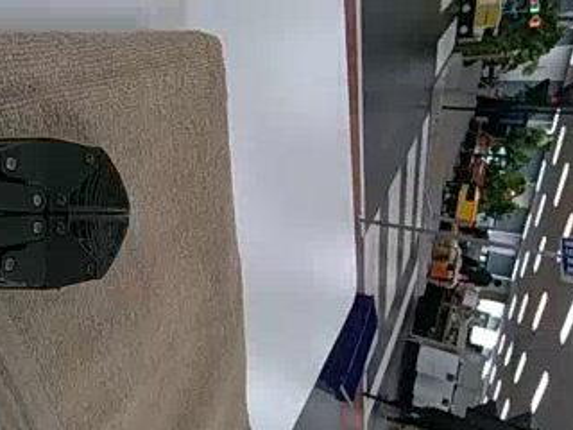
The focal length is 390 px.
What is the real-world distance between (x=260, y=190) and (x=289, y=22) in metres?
0.166

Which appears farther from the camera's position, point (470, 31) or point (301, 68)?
point (470, 31)

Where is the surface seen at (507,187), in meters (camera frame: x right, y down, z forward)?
(5.696, -0.721, 10.420)

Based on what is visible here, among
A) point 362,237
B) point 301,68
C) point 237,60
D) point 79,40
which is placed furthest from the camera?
point 362,237

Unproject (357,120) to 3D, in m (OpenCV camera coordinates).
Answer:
(0.597, -0.805, 3.364)

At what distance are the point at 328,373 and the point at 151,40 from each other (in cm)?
208.8

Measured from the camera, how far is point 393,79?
4192mm

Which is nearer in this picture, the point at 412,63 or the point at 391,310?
the point at 412,63

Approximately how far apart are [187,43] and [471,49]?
9.247 metres

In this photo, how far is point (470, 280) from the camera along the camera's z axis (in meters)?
9.505

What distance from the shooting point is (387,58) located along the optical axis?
3.890 metres

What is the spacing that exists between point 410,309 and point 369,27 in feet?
20.553

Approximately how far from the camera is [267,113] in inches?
14.82

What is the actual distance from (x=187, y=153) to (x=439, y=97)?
7188 millimetres

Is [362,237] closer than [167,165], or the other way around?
[167,165]

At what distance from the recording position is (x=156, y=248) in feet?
0.840

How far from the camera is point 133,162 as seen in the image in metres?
0.228

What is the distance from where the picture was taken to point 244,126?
1.137ft

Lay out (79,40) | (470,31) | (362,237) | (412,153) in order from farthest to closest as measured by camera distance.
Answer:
(470,31)
(412,153)
(362,237)
(79,40)

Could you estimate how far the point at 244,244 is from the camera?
382mm

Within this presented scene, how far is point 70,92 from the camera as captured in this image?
18.6 cm

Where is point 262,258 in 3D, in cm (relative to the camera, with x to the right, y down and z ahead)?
(-2.7, 4.7, 41.9)

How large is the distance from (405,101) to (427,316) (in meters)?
5.799
